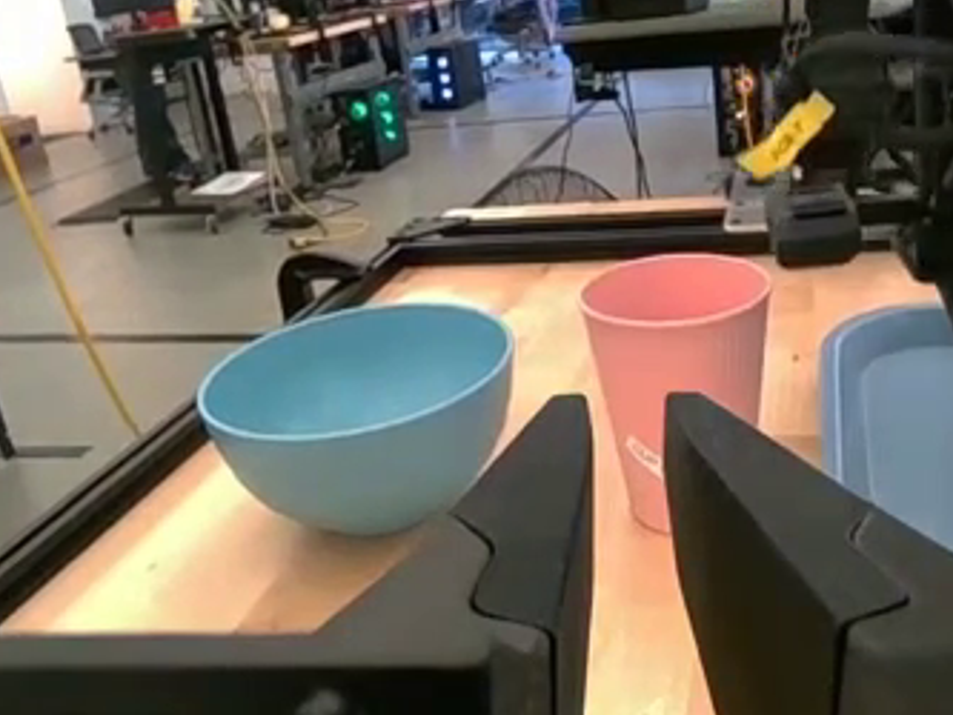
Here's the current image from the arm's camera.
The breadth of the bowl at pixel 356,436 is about 144 millimetres.
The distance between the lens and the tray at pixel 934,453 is 449 millimetres.
